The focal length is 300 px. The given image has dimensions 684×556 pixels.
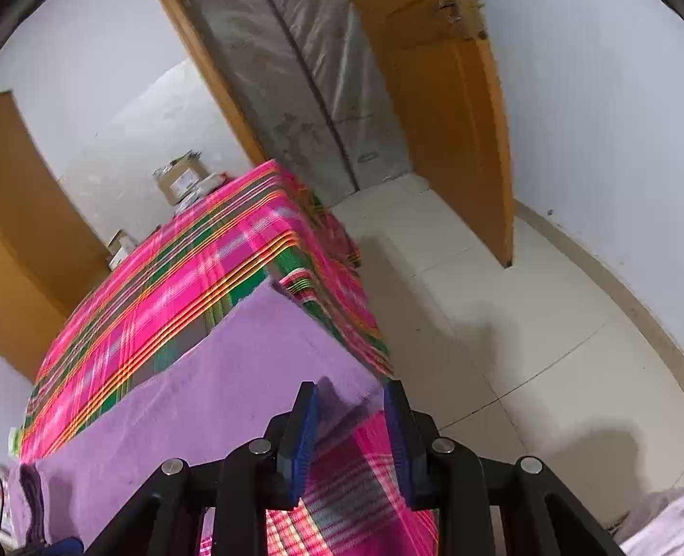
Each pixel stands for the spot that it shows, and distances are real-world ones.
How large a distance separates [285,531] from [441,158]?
55.04 inches

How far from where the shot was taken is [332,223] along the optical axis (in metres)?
0.693

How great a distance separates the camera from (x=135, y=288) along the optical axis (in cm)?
38.1

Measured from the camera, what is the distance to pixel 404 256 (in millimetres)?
1279

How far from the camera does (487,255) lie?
1097 mm

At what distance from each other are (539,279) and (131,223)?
1915 mm

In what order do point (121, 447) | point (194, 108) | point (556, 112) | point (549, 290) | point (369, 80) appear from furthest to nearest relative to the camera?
point (369, 80)
point (194, 108)
point (549, 290)
point (556, 112)
point (121, 447)

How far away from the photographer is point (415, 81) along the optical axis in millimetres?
1036

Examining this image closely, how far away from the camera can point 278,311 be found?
0.596 feet

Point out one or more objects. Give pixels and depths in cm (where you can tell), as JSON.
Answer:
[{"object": "wardrobe", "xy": [15, 244]}, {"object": "wooden door", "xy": [451, 101], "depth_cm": 84.6}, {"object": "plastic-covered doorway", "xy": [307, 81], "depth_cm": 136.3}]

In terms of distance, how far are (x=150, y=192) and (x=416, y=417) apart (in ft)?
5.213

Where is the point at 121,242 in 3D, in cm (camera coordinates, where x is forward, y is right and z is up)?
(122.7, -115.3, 22.3)

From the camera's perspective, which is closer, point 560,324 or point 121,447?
point 121,447

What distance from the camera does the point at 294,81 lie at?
52.90 inches

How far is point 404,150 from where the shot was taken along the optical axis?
1.748m

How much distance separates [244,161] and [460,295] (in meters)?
1.129

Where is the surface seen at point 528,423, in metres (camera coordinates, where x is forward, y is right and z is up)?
(0.615, 0.515, -0.385)

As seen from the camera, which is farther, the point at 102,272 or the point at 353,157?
the point at 353,157
